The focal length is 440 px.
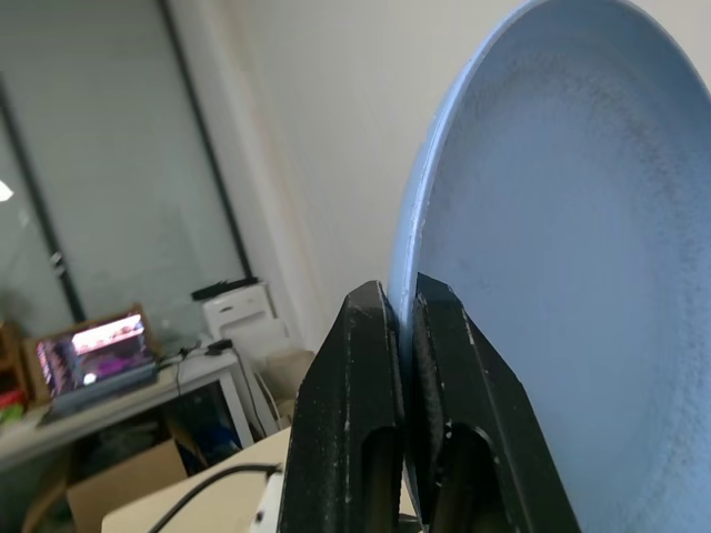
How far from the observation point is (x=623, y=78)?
152mm

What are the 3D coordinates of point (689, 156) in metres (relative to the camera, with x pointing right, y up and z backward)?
(0.133, 0.043, -0.170)

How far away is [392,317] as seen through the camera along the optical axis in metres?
0.078

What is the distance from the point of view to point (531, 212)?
0.134 metres

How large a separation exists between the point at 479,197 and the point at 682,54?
95mm

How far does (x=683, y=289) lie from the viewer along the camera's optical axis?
0.177 meters

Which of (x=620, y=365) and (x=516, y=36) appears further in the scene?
(x=620, y=365)

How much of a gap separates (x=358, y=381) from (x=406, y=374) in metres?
0.015

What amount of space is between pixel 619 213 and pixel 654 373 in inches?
2.57

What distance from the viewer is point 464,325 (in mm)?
71

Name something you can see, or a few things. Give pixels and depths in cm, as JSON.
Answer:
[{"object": "blue plate", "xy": [554, 223], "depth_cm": 14.0}]

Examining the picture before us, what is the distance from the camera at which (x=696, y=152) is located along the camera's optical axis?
6.64 inches

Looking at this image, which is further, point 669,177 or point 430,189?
point 669,177

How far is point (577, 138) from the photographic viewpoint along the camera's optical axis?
5.75 inches

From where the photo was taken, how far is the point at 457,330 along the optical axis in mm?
71

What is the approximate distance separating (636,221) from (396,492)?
15.5 cm

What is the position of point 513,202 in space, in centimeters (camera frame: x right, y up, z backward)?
(4.9, 1.9, -13.0)
